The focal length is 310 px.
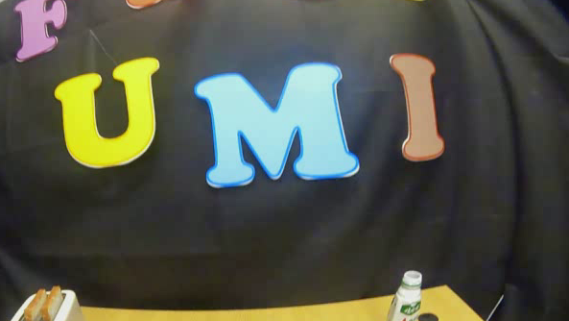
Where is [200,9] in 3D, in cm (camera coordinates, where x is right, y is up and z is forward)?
(-18.1, 48.3, 75.0)

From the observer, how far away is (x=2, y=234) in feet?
2.150

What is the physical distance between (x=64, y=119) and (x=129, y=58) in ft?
0.854

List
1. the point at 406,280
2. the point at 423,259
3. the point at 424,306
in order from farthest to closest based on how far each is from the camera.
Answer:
the point at 423,259 → the point at 424,306 → the point at 406,280

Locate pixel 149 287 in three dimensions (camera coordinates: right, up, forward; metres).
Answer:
(-0.357, -0.393, 0.726)

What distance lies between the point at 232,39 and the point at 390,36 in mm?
442

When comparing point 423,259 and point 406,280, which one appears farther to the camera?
point 423,259

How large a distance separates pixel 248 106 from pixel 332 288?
0.590 metres

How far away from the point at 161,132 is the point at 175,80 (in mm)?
158

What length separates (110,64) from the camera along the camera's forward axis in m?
0.717

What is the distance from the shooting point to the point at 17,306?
652mm

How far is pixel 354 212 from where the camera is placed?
801 millimetres

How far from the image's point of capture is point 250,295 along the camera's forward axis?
2.513 feet

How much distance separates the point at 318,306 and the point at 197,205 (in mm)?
465

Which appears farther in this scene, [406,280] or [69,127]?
[69,127]

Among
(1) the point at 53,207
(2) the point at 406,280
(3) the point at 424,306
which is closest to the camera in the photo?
(2) the point at 406,280

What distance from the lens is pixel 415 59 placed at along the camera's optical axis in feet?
2.666

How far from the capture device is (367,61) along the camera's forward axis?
2.628 ft

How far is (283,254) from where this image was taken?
77.8cm

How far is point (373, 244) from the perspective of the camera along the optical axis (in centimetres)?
81.6

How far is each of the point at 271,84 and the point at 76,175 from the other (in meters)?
0.576

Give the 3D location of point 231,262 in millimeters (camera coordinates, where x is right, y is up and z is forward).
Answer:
(-129, -299, 758)
